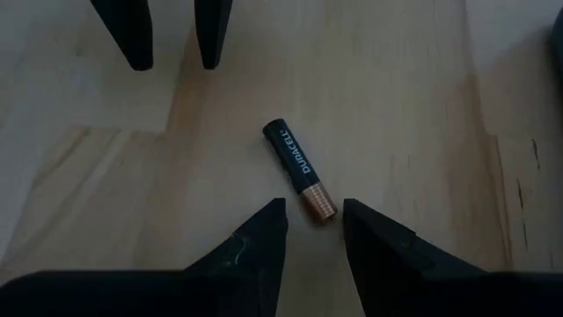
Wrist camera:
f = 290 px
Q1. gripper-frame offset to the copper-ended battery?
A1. left by 0.6 centimetres; up by 1.6 centimetres; forward by 0.5 centimetres

